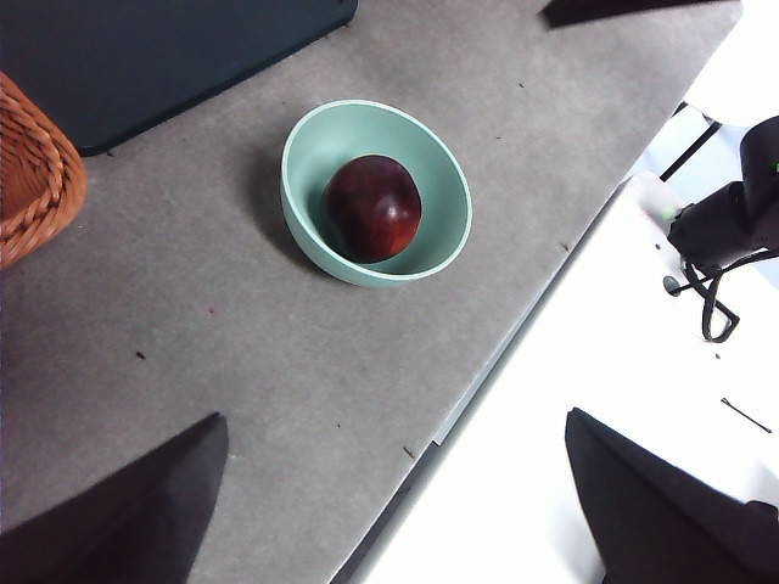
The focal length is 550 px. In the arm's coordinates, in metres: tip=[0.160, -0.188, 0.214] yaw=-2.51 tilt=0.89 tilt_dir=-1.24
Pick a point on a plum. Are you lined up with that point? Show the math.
Plum: at (371, 203)
Where the gripper would land if it went straight down: (268, 514)
Offset right in the image ≈ 0.032 m
Offset up in the image ≈ 0.162 m
Image right, in the arm's axes = (cos(yaw), sin(yaw)) = (cos(-2.51), sin(-2.51)) = (-0.807, -0.590)
Image up, in the arm's axes = (-sin(yaw), cos(yaw)) = (0.590, -0.807)
Move = offset right × image right + offset up × image up = 0.032 × (-0.807, -0.590) + 0.162 × (0.590, -0.807) = (0.070, -0.150) m
Goal = tip + move = (0.160, -0.188) + (0.070, -0.150) = (0.230, -0.338) m
Distance to move = √(0.070² + (-0.150)²) = 0.166 m
Lined up (within 0.02 m)? 0.166 ≥ 0.02, so no
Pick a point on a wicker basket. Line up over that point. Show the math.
Wicker basket: at (41, 169)
Where the gripper would land if it went straight down: (268, 514)
Offset right in the image ≈ -0.126 m
Offset up in the image ≈ 0.133 m
Image right, in the arm's axes = (cos(yaw), sin(yaw)) = (cos(-2.51), sin(-2.51)) = (-0.807, -0.590)
Image up, in the arm's axes = (-sin(yaw), cos(yaw)) = (0.590, -0.807)
Move = offset right × image right + offset up × image up = -0.126 × (-0.807, -0.590) + 0.133 × (0.590, -0.807) = (0.180, -0.033) m
Goal = tip + move = (0.160, -0.188) + (0.180, -0.033) = (0.340, -0.221) m
Distance to move = √(0.180² + (-0.033)²) = 0.183 m
Lined up already (within 0.02 m)? 0.183 ≥ 0.02, so no
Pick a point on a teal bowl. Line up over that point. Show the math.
Teal bowl: at (336, 133)
Where the gripper would land if it went straight down: (268, 514)
Offset right in the image ≈ 0.012 m
Offset up in the image ≈ 0.225 m
Image right, in the arm's axes = (cos(yaw), sin(yaw)) = (cos(-2.51), sin(-2.51)) = (-0.807, -0.590)
Image up, in the arm's axes = (-sin(yaw), cos(yaw)) = (0.590, -0.807)
Move = offset right × image right + offset up × image up = 0.012 × (-0.807, -0.590) + 0.225 × (0.590, -0.807) = (0.123, -0.189) m
Goal = tip + move = (0.160, -0.188) + (0.123, -0.189) = (0.283, -0.377) m
Distance to move = √(0.123² + (-0.189)²) = 0.225 m
Lined up already (within 0.02 m)? 0.225 ≥ 0.02, so no
